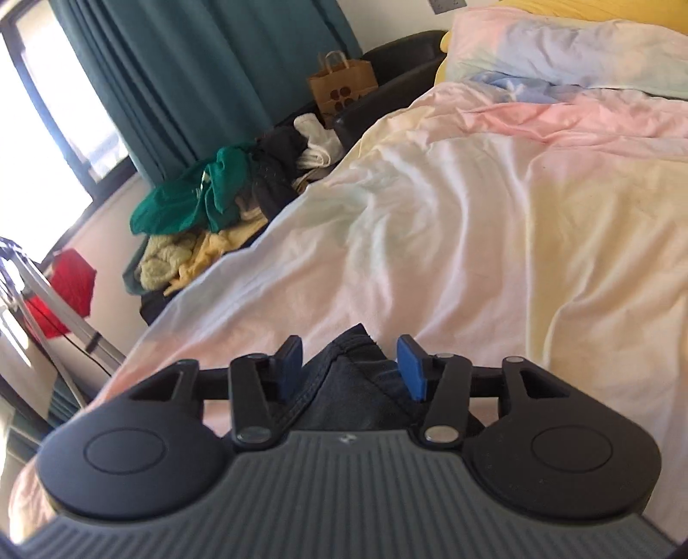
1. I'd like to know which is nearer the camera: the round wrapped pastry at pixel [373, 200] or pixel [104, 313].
Can't see any round wrapped pastry.
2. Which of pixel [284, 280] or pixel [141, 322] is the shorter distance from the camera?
Pixel [284, 280].
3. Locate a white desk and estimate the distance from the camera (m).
Not in frame.
